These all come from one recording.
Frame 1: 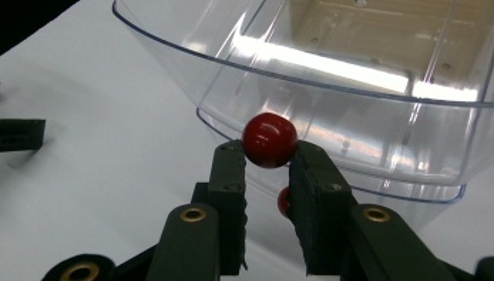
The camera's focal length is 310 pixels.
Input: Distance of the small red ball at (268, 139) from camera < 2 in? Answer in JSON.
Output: {"value": false}
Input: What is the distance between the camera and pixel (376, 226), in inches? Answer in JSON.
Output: {"value_in": 2.7}
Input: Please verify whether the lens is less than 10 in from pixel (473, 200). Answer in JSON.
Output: {"value": true}
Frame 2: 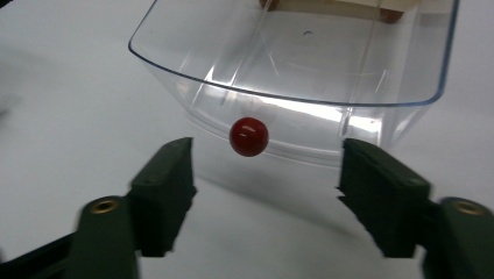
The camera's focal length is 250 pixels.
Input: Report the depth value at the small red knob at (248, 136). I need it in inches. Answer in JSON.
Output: {"value_in": 4.2}
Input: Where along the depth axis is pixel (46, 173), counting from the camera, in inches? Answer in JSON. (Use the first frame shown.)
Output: {"value_in": 9.1}
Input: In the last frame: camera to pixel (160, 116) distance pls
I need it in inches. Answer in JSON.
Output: {"value_in": 6.7}
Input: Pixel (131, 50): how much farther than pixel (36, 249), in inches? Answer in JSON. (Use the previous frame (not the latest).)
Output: {"value_in": 4.7}
